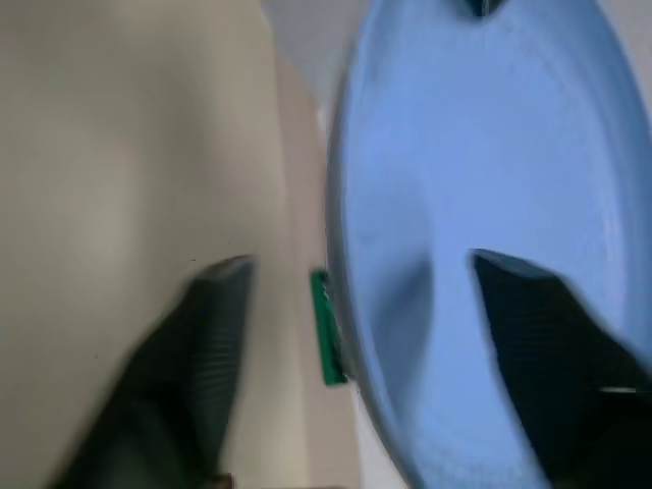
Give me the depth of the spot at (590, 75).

17.0 cm

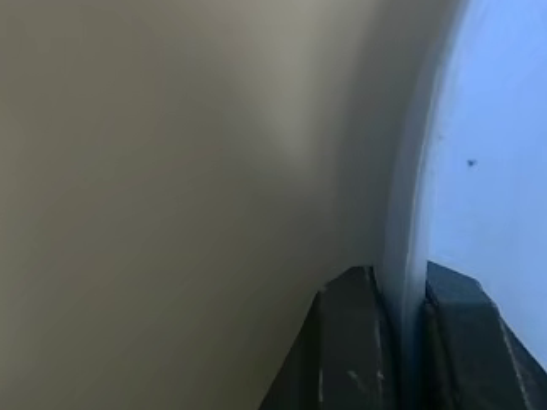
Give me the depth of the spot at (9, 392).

8.2 cm

